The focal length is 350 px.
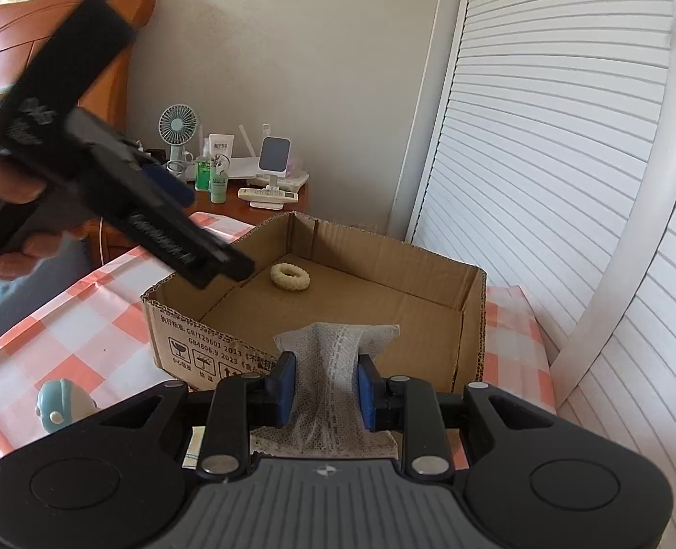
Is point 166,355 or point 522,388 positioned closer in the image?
point 166,355

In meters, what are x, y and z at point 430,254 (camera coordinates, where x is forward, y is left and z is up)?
(0.414, -0.110, 0.023)

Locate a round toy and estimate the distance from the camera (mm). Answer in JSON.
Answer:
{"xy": [63, 405], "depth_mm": 183}

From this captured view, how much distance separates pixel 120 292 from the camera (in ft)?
1.172

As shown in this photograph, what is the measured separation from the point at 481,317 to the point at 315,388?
0.725ft

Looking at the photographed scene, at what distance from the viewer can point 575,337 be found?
0.344 m

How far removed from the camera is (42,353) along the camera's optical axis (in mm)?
256

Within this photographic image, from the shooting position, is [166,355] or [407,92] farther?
[407,92]

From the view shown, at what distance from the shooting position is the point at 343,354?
0.137 metres

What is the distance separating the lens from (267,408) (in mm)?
92

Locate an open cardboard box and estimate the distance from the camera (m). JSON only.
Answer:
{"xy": [386, 280], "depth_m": 0.444}

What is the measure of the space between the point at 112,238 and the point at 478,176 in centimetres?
77.8

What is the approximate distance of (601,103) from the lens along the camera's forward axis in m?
0.338

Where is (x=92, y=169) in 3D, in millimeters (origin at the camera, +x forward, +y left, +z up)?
(114, 98, 43)

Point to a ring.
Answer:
[290,277]

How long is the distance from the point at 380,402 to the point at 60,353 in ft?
1.090

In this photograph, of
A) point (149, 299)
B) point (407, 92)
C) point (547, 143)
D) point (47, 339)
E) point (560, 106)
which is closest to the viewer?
point (149, 299)

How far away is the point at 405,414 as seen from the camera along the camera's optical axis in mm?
80

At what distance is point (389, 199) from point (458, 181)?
32.1 centimetres

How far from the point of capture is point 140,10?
2.035 feet
